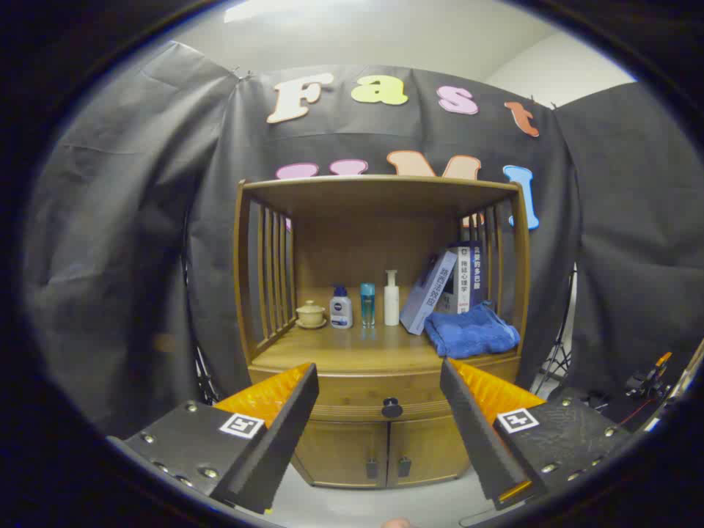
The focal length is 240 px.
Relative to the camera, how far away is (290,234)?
28.98 inches

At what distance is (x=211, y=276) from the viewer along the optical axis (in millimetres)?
925

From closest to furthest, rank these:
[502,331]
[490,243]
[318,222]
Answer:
1. [502,331]
2. [490,243]
3. [318,222]

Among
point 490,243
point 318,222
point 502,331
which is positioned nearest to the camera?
point 502,331

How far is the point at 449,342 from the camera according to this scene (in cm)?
40.9

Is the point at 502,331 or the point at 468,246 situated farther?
the point at 468,246

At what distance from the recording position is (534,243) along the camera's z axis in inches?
32.94

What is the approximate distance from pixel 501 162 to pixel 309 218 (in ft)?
3.07

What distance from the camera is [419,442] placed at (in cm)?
36.4

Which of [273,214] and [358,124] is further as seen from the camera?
[358,124]

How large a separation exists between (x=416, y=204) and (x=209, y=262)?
34.66 inches

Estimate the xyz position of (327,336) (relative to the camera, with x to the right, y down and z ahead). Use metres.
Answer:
(-0.070, 0.221, 0.619)

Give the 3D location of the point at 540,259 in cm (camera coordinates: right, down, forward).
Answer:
(83.1, -3.1, 82.9)

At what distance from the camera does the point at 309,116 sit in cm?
102.8

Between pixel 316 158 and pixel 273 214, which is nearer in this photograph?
pixel 273 214

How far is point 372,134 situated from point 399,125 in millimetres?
148

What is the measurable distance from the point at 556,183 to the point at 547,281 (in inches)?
22.42

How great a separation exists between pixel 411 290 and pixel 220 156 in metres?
1.16

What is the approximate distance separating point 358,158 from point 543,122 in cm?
115.9

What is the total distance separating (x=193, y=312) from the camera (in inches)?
36.23

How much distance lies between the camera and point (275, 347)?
52.5cm

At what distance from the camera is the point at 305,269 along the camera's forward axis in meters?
0.76

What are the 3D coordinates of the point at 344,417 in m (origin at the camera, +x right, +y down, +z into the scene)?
(-0.026, 0.345, 0.383)
